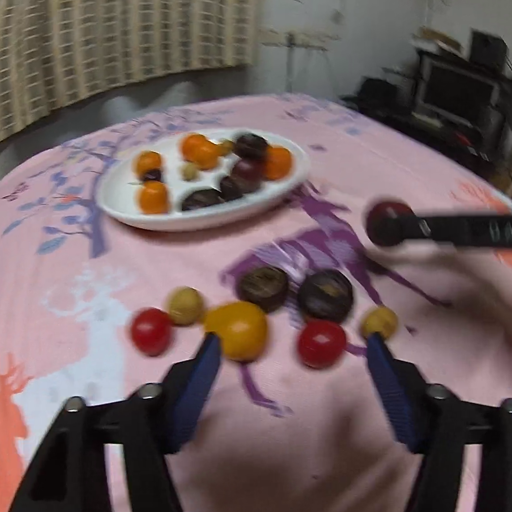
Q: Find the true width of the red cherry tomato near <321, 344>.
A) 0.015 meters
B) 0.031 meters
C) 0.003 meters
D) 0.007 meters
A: B)
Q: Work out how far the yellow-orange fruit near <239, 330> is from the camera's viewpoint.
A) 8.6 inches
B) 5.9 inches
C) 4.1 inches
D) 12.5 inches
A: B)
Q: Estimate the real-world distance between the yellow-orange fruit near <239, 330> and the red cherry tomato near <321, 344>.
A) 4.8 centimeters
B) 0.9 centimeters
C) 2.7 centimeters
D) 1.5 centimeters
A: A)
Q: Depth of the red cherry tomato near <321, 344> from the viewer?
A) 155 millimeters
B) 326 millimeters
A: A)
